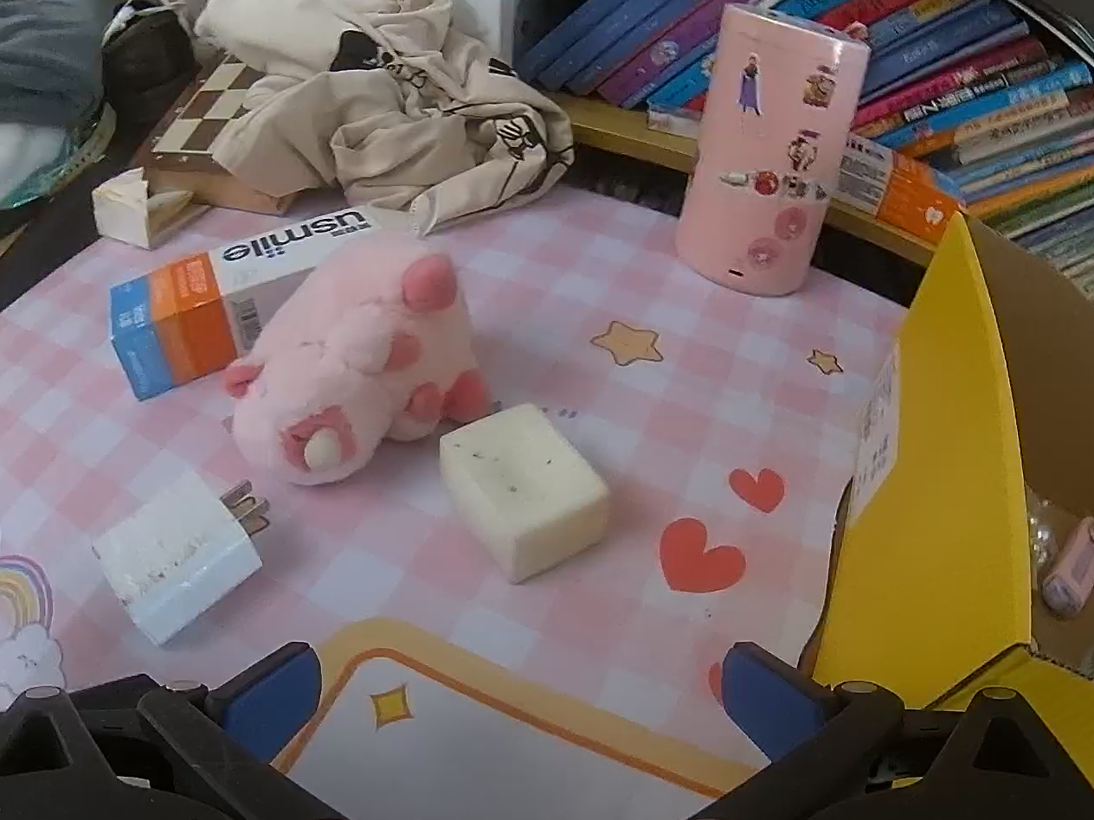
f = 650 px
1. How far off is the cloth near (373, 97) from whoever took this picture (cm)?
34.4 cm
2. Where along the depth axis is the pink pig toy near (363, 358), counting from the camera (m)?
0.217 m
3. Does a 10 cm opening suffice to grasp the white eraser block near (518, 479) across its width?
yes
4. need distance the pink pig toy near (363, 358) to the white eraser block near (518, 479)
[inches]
2.7 in
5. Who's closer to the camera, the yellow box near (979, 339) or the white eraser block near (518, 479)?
the yellow box
